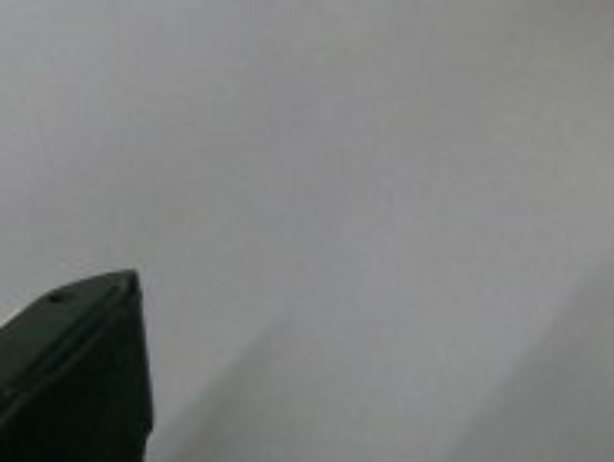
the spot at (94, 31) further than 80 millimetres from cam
Yep.
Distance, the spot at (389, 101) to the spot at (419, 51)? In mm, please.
16 millimetres.
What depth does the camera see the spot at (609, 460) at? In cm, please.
10.8 centimetres.
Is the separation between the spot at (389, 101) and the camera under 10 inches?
Yep.
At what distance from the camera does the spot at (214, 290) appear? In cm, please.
12.9 centimetres.
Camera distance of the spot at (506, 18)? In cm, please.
16.0 centimetres.
